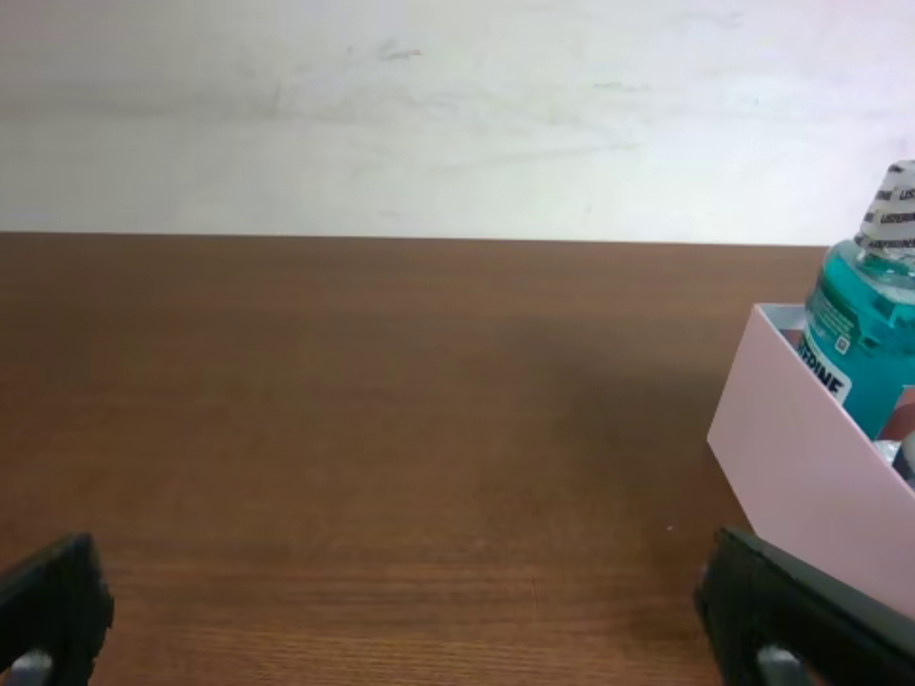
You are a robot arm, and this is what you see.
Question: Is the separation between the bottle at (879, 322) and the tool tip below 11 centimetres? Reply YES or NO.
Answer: NO.

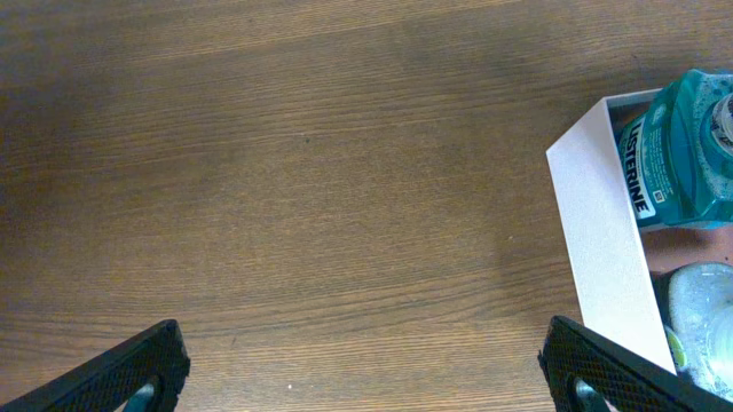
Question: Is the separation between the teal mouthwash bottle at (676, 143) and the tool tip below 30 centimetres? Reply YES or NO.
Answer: YES.

